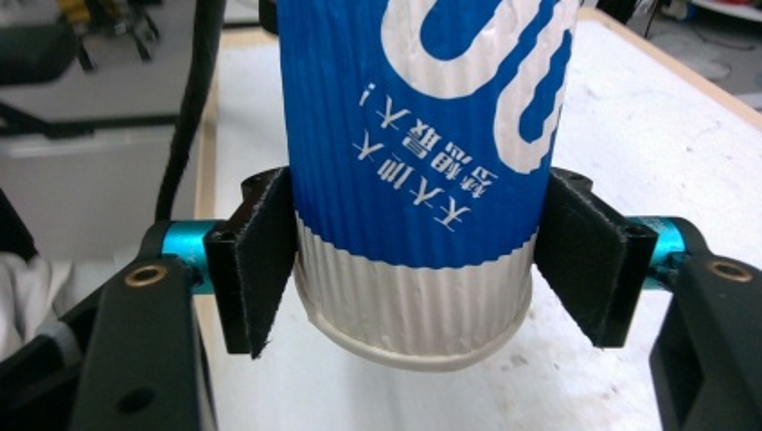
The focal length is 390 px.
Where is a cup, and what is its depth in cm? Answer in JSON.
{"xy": [425, 79], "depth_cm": 6.8}
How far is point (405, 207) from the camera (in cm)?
7.8
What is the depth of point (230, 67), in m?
0.42
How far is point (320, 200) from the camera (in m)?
0.08
